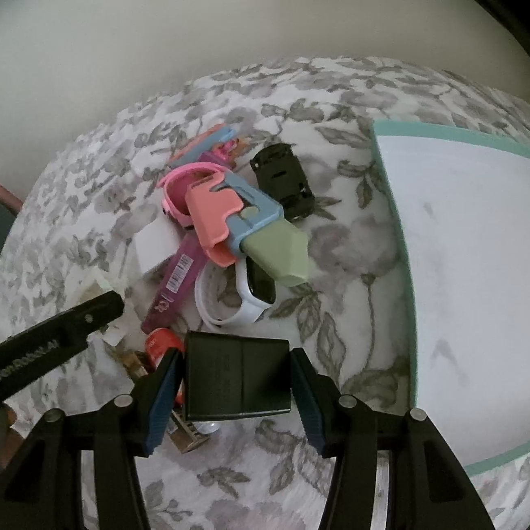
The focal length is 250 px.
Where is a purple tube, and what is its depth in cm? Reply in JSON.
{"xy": [185, 266], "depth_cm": 16.1}
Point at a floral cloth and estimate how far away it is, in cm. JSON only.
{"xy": [258, 475], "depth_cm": 12.5}
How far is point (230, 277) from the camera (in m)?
0.18
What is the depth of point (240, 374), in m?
0.11
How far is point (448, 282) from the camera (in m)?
0.11
